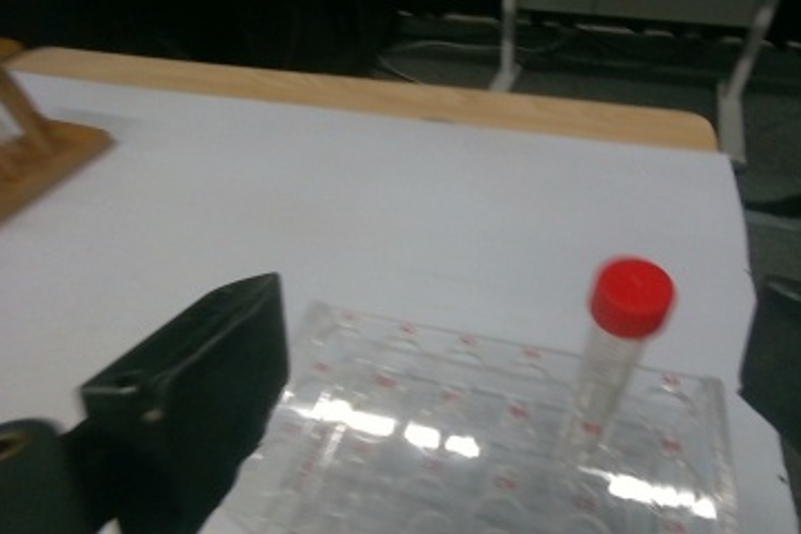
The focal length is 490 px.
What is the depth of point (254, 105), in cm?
45.1
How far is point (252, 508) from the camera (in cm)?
18.3
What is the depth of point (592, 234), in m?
0.318
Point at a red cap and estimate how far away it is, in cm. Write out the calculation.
Location: (633, 292)
Opposite edges: (615, 335), (647, 261)
Span in the image = √((647 − 615)² + (335 − 261)²) = 81 px
Actual span ≈ 2.1 cm
Distance from the camera = focal length × actual span ÷ span in the image = 490 × 2.1 ÷ 81 = 12.7 cm
